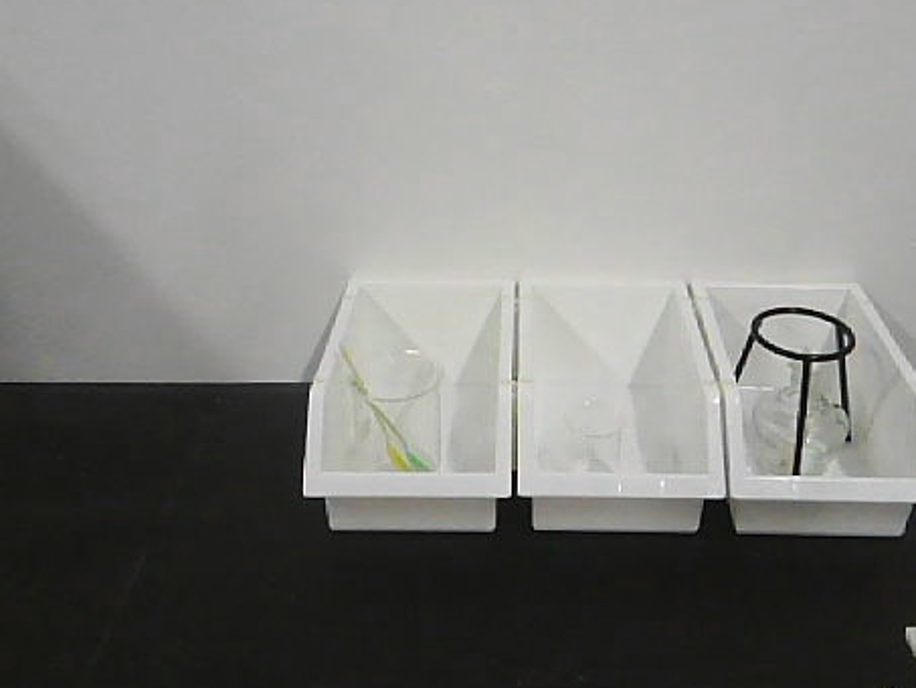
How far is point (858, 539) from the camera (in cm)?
77.2
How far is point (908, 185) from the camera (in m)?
0.888
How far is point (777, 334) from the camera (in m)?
0.919
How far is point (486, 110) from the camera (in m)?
0.858
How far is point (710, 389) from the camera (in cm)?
76.8
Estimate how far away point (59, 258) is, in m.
0.922
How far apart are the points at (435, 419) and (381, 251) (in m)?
0.161
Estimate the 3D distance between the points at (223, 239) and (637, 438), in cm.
41.4
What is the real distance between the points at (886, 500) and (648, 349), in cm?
26.5
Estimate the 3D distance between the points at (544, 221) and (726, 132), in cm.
17.8
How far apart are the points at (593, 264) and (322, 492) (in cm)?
32.5
